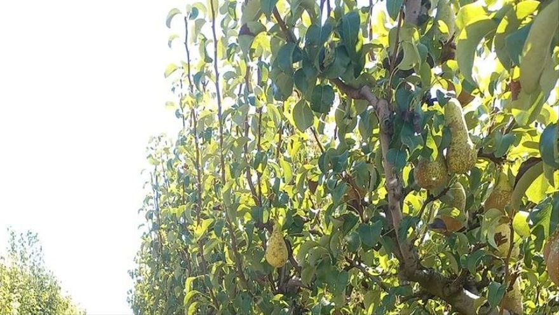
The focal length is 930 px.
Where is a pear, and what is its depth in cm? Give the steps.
Pixel: (459, 140)
Edge pixels: (453, 98), (464, 172)
Span in pixels = sqrt((464 - 453)**2 + (172 - 98)**2) = 75 px
True span ~ 12.6 cm
Distance from the camera = focal length * true span / span in pixels = 930 * 12.6 / 75 = 156.2 cm
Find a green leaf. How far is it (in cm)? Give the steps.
Pixel: (471, 45)
Edge pixels: (462, 73), (481, 20)
Span in pixels = sqrt((481 - 462)**2 + (73 - 20)**2) = 56 px
True span ~ 7.3 cm
Distance from the camera = focal length * true span / span in pixels = 930 * 7.3 / 56 = 121.2 cm
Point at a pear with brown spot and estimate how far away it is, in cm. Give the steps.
Pixel: (276, 248)
Edge pixels: (276, 222), (277, 267)
Span in pixels = sqrt((277 - 276)**2 + (267 - 222)**2) = 45 px
True span ~ 9.8 cm
Distance from the camera = focal length * true span / span in pixels = 930 * 9.8 / 45 = 202.5 cm
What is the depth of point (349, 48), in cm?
150.8
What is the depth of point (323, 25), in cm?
154.3
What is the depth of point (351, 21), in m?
1.507
